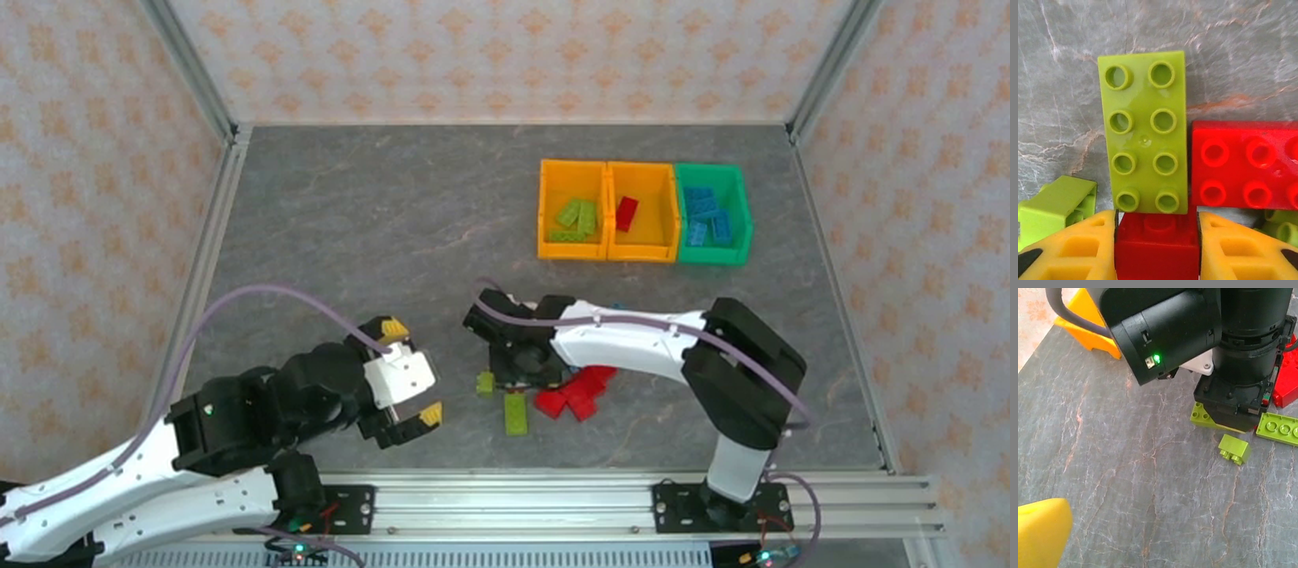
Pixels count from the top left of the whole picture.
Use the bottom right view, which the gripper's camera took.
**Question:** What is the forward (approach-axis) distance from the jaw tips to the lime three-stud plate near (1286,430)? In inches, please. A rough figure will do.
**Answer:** 8 inches.

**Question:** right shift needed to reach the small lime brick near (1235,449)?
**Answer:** Yep.

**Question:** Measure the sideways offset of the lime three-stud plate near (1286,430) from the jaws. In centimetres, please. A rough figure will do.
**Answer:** 12 centimetres to the right.

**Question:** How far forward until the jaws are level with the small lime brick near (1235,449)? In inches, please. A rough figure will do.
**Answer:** 7 inches.

